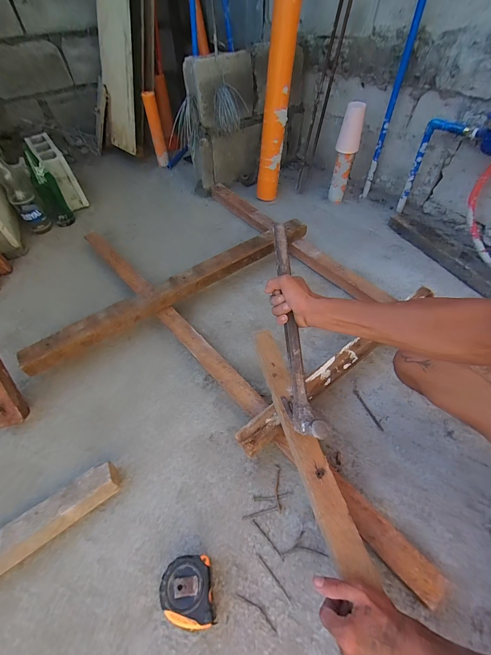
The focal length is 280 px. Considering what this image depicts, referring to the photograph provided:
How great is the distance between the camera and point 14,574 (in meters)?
0.472

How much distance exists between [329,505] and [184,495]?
27.6 cm

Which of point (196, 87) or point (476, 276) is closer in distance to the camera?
point (476, 276)

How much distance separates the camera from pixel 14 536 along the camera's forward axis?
0.466 meters

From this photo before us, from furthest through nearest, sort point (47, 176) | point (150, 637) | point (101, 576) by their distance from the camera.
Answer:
point (47, 176), point (101, 576), point (150, 637)

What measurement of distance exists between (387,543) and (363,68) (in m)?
1.362

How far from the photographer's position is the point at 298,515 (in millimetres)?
512

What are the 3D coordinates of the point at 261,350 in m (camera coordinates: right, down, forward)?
(0.034, 0.049, 0.597)

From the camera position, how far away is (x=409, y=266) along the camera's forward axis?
913mm

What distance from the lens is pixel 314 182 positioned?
1.287 m

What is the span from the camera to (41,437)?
62.3 centimetres

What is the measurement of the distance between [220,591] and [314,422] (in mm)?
326

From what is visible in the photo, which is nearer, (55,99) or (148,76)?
(148,76)

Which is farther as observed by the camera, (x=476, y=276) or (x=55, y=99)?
(x=55, y=99)

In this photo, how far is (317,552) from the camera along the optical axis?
479 mm

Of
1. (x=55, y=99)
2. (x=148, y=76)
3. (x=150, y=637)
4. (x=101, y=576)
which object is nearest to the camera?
(x=150, y=637)

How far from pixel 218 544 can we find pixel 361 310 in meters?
0.466

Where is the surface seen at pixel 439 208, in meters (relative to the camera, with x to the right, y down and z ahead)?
(0.687, -0.419, 0.990)

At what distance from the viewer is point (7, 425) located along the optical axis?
61.0 centimetres

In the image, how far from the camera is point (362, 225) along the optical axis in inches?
42.95

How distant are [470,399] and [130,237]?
3.830 feet

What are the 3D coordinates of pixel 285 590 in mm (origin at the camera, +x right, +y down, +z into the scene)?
(64, 424, 449)

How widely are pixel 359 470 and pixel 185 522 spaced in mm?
346
